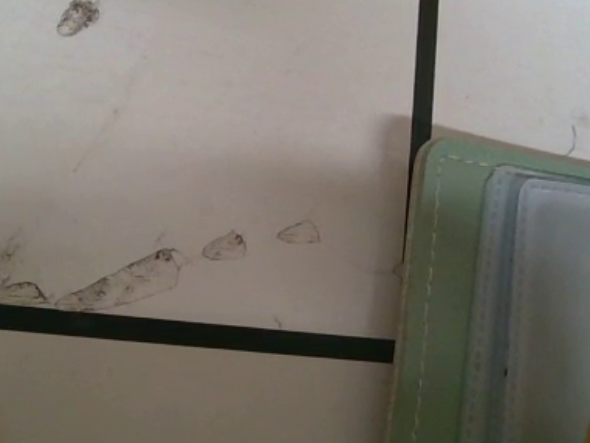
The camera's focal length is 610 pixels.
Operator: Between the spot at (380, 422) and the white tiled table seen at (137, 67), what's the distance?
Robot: I'd say 3 inches.
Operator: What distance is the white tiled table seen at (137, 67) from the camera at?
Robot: Roughly 4 inches.
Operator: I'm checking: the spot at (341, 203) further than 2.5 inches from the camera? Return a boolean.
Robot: true
